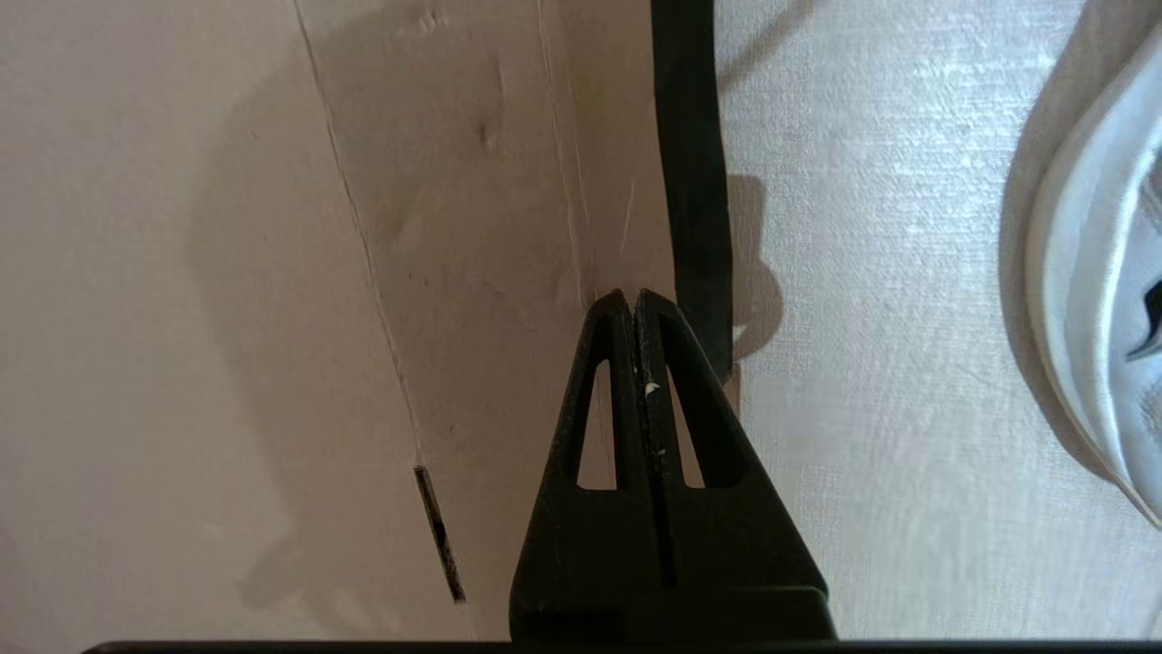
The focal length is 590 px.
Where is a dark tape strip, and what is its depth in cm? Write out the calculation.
Location: (693, 183)
Edge pixels: (667, 193), (727, 188)
Apparent span = sqrt((727 - 667)**2 + (193 - 188)**2) = 60 px
Actual span ~ 2.2 cm
Distance = focal length * actual span / apparent span = 590 * 2.2 / 60 = 21.6 cm
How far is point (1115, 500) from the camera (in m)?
0.219
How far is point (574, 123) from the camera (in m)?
0.197
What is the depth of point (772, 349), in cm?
23.3
